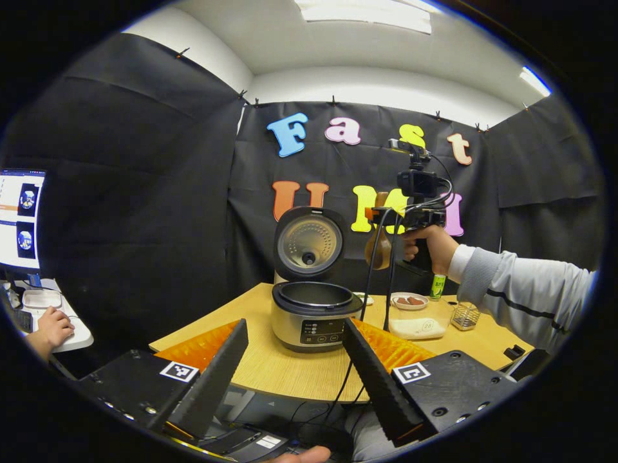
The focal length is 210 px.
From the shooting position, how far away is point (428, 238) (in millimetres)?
277

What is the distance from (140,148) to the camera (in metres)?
0.58

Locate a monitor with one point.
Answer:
(15, 222)

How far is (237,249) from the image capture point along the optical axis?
3.674 ft

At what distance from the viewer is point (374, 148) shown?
1.09m

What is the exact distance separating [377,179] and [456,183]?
1.676 ft

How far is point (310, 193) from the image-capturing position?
43.62 inches

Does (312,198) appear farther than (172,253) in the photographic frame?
Yes

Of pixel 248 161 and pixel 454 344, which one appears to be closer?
pixel 454 344

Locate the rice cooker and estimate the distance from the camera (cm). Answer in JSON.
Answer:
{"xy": [314, 316], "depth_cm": 40.0}

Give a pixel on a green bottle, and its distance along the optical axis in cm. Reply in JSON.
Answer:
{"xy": [438, 285], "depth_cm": 81.2}

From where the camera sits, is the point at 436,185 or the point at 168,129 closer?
the point at 436,185

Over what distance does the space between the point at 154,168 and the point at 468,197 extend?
1.67m

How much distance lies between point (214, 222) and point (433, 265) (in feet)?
3.42

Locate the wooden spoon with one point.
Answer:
(379, 249)

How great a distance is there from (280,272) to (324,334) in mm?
248

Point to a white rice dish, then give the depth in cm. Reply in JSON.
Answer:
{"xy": [420, 328], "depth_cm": 50.1}

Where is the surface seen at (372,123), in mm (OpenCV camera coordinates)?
(409, -778, 1097)

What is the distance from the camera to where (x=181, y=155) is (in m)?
0.80

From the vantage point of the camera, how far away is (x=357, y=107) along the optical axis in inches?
44.22

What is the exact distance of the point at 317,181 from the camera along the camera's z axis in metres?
1.11

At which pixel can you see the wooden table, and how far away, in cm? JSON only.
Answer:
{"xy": [279, 369], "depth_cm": 33.8}

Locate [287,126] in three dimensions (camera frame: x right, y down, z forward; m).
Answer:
(-0.133, -0.771, 1.159)
